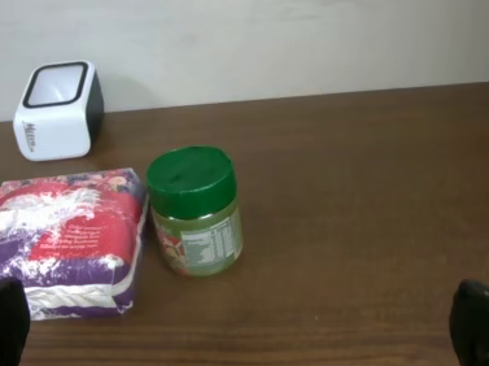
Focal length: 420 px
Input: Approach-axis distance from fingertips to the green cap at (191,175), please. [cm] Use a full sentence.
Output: Depth-wise, along the approach, the green cap at (191,175) lies in front of the fingers by 19.8cm.
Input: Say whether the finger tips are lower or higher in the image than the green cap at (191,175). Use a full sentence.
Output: The finger tips are lower in the image.
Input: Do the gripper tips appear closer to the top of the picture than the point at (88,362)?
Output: Yes.
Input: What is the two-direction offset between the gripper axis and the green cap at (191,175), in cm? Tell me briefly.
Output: It's 3.3cm left and 7.5cm down in the gripper's frame.
